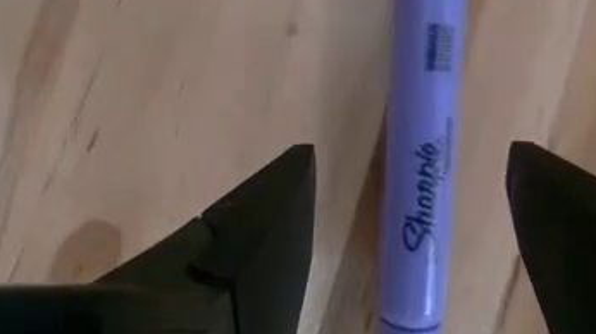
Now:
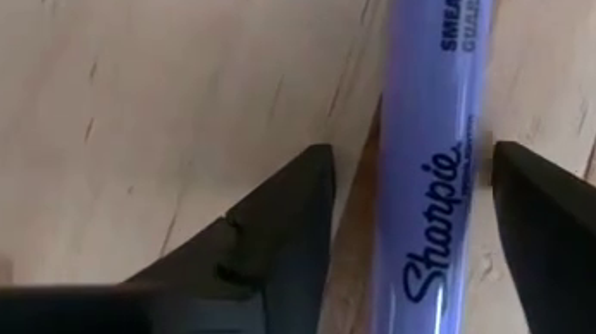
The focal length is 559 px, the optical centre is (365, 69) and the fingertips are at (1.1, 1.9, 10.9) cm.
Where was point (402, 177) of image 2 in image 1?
[399, 160]
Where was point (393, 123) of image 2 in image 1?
[393, 121]
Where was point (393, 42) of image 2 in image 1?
[393, 64]
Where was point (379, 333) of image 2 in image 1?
[387, 276]
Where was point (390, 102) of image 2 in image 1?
[392, 106]
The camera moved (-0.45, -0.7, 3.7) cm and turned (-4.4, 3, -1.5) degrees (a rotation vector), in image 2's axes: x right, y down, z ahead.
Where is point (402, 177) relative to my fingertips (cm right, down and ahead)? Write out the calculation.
Match in image 1: (399, 160)
Lens distortion: small
With the camera's turn undone = (399, 160) rotated by (4.4, -3, 1.5) degrees = (368, 117)
Parallax in y = 117 - 177 = -60 px
Pixels from centre = 117 - 69 = 48 px
Depth = (focal length · move down - pixels from centre · move ahead) / parallax = (559 · (-0.7) - 48 · 3.7) / (-60) = (-391.3 - 177.6) / (-60) = -568.9 / (-60) = 9.5 cm
Right of the camera = (x - centre x) · depth / focal length = (402 - 365) · 9.5 / 559 = 0.6 cm
Down from the camera = (y - centre y) · depth / focal length = (177 - 69) · 9.5 / 559 = 1.8 cm
Offset = (right, down, depth) - fingertips = (0.6, 1.8, 9.5) - (1.1, 1.9, 10.9) = (-0.5, -0.1, -1.4) cm
Between the fingers? yes
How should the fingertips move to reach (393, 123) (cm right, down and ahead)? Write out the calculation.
Match in image 1: (393, 121)
Lens distortion: small
With the camera's turn undone = (393, 121) rotated by (4.4, -3, 1.5) degrees = (363, 78)
Parallax in y = 78 - 123 = -45 px
Pixels from centre = 78 - 69 = 9 px
Depth = (focal length · move down - pixels from centre · move ahead) / parallax = (559 · (-0.7) - 9 · 3.7) / (-45) = (-391.3 - 33.3) / (-45) = -424.6 / (-45) = 9.4 cm
Right of the camera = (x - centre x) · depth / focal length = (393 - 365) · 9.4 / 559 = 0.5 cm
Down from the camera = (y - centre y) · depth / focal length = (123 - 69) · 9.4 / 559 = 0.9 cm
Offset = (right, down, depth) - fingertips = (0.5, 0.9, 9.4) - (1.1, 1.9, 10.9) = (-0.6, -1.0, -1.5) cm
Between the fingers? maybe
